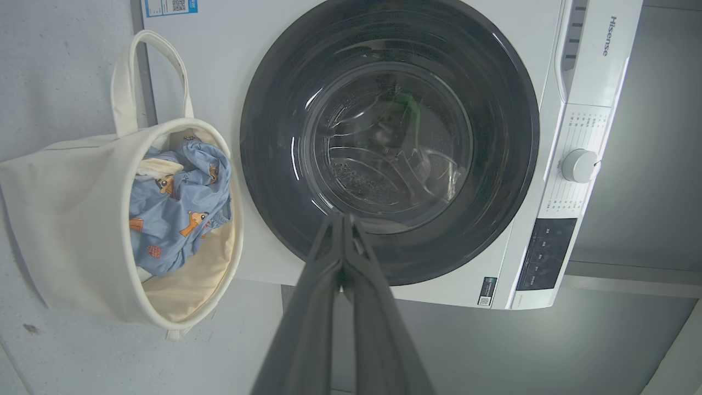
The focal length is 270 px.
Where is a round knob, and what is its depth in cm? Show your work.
Location: (581, 162)
Edge pixels: (563, 161), (598, 170)
Size in the image = √((598 - 563)² + (170 - 161)²) = 36 px
Real size ≈ 6.3 cm
Depth = focal length · real size / size in the image = 270 · 6.3 / 36 = 47.2 cm
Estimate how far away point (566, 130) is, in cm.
44.4
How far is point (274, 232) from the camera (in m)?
0.50
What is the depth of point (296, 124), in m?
0.48
